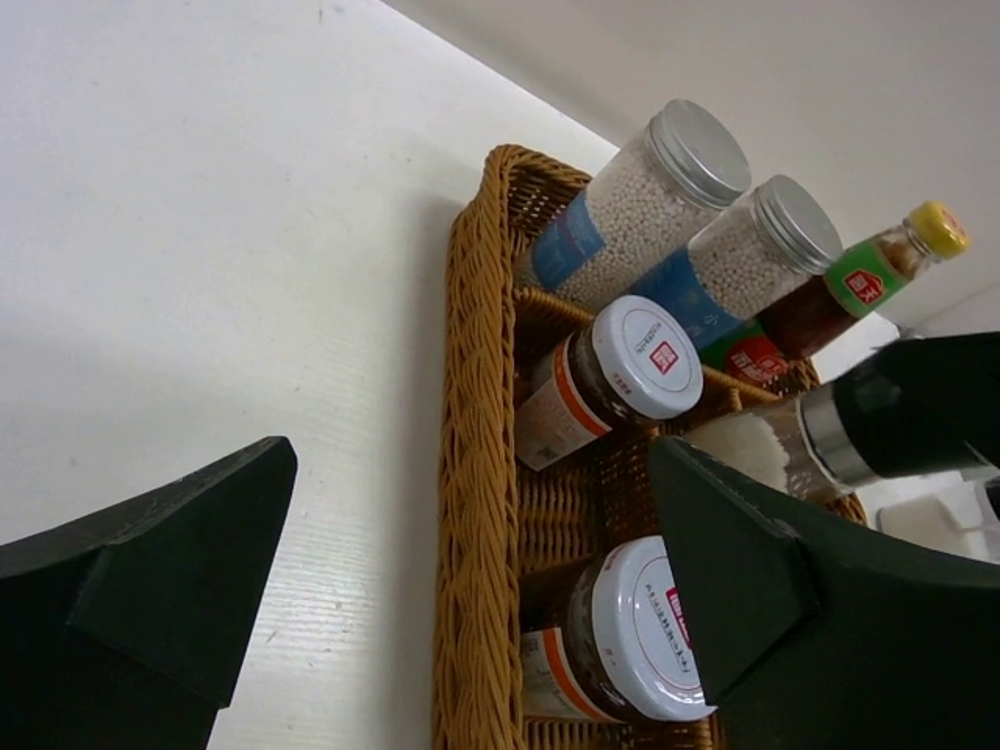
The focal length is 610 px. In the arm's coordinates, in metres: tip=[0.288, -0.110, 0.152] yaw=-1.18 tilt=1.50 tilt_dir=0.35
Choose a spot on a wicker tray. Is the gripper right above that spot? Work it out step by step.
Wicker tray: pixel (511, 522)
Going straight down, the gripper lands at: (287, 591)
Gap right in the image ≈ 0.070 m
Gap up in the image ≈ 0.024 m
Image right, in the arm's axes = (cos(yaw), sin(yaw)) = (cos(-1.18), sin(-1.18)) = (0.381, -0.925)
Image up, in the arm's axes = (-sin(yaw), cos(yaw)) = (0.925, 0.381)
Move = gap right × image right + gap up × image up = 0.070 × (0.381, -0.925) + 0.024 × (0.925, 0.381) = (0.049, -0.056) m
Goal = tip + move = (0.288, -0.110) + (0.049, -0.056) = (0.337, -0.166) m
Length of the move = √(0.049² + (-0.056)²) = 0.074 m
Lined up (within 0.02 m)? 0.074 ≥ 0.02, so no
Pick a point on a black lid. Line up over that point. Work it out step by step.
Black lid: pixel (917, 407)
Going straight down, the gripper lands at: (287, 591)
Gap right in the image ≈ 0.177 m
Gap up in the image ≈ 0.052 m
Image right, in the arm's axes = (cos(yaw), sin(yaw)) = (cos(-1.18), sin(-1.18)) = (0.381, -0.925)
Image up, in the arm's axes = (-sin(yaw), cos(yaw)) = (0.925, 0.381)
Move = gap right × image right + gap up × image up = 0.177 × (0.381, -0.925) + 0.052 × (0.925, 0.381) = (0.116, -0.144) m
Goal = tip + move = (0.288, -0.110) + (0.116, -0.144) = (0.404, -0.254) m
Length of the move = √(0.116² + (-0.144)²) = 0.185 m
Lined up before the move (within 0.02 m)? 0.185 ≥ 0.02, so no
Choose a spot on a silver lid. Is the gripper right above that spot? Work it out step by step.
Silver lid: pixel (699, 152)
Going straight down, the gripper lands at: (287, 591)
Gap right in the image ≈ 0.106 m
Gap up in the image ≈ 0.177 m
Image right, in the arm's axes = (cos(yaw), sin(yaw)) = (cos(-1.18), sin(-1.18)) = (0.381, -0.925)
Image up, in the arm's axes = (-sin(yaw), cos(yaw)) = (0.925, 0.381)
Move = gap right × image right + gap up × image up = 0.106 × (0.381, -0.925) + 0.177 × (0.925, 0.381) = (0.204, -0.031) m
Goal = tip + move = (0.288, -0.110) + (0.204, -0.031) = (0.492, -0.141) m
Length of the move = √(0.204² + (-0.031)²) = 0.206 m
Lined up (within 0.02 m)? 0.206 ≥ 0.02, so no
